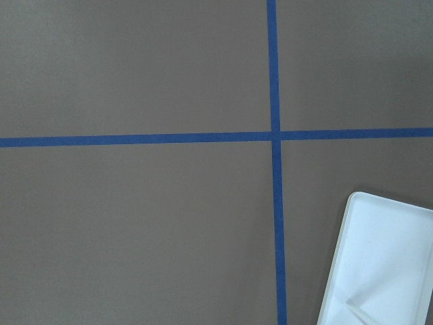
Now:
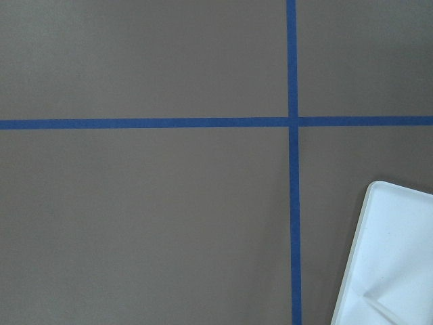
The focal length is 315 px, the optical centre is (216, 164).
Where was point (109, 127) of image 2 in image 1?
[99, 144]
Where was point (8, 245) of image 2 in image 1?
[2, 259]
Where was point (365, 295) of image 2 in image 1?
[347, 302]
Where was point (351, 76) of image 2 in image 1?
[331, 92]
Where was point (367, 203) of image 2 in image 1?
[348, 213]
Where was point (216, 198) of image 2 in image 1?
[203, 210]
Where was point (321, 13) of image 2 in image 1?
[301, 31]
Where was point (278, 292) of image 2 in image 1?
[264, 301]
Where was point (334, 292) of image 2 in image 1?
[318, 299]
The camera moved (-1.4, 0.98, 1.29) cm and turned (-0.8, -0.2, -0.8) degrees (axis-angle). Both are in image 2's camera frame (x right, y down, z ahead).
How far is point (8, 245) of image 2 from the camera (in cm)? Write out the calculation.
Same point in image 1: (2, 259)
Lens distortion: small
Corrected for the turn = (2, 259) rotated by (0.8, 0.2, 0.8) degrees = (3, 251)
Disparity in y = 251 - 245 = 6 px, too small to triangulate
Depth ~ 32.4 cm
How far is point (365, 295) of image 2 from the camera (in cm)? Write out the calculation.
Same point in image 1: (347, 302)
Lens distortion: small
Corrected for the turn = (347, 302) rotated by (0.8, 0.2, 0.8) degrees = (346, 299)
Disparity in x = 346 - 365 = -19 px
Pixels from centre = 346 - 216 = 130 px
Depth = (focal length * move right - pixels from centre * move ahead) / disparity = (315 * (-1.4) - 130 * 1.29) / (-19) = (-441 - 167.7) / (-19) = -608.7 / (-19) = 32.0 cm
